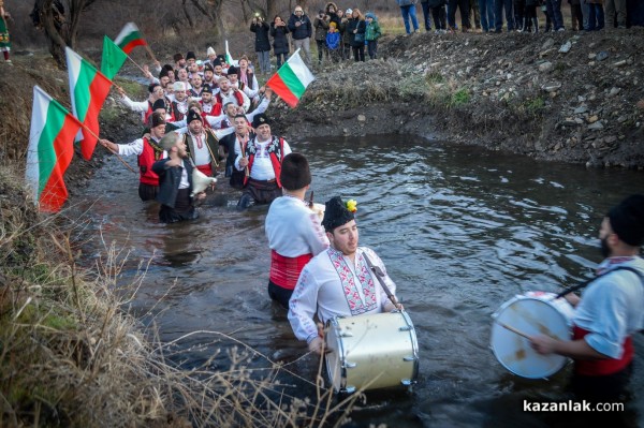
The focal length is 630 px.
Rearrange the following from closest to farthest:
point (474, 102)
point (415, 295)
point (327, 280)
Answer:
point (327, 280)
point (415, 295)
point (474, 102)

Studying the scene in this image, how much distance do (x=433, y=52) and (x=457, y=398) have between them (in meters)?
15.5

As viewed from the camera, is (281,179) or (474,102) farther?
(474,102)

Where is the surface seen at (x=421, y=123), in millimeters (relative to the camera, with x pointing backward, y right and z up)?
(-16609, 2629, 2387)

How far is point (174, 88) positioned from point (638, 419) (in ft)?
42.6

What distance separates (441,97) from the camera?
53.4 feet

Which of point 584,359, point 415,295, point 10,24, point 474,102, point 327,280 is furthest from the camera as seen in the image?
point 10,24

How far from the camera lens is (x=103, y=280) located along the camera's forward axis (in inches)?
237

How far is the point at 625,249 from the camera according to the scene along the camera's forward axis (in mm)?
4043

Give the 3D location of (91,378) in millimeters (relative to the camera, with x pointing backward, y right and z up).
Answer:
(-3475, -1275, -910)

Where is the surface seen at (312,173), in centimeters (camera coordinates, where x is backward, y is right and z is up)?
(-1356, -20, 88)

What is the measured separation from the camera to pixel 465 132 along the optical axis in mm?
15211

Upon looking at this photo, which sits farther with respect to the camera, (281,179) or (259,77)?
(259,77)

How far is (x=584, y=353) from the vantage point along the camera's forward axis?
4.05 meters

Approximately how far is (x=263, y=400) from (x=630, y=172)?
8918mm

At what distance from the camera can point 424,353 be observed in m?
5.93

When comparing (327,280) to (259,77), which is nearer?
(327,280)

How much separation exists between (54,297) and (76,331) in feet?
4.46

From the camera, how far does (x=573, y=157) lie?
12.3 meters

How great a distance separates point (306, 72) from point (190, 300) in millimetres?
7194

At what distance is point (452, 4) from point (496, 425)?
645 inches

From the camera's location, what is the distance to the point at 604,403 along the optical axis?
4.34m

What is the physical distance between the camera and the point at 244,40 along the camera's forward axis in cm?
3791
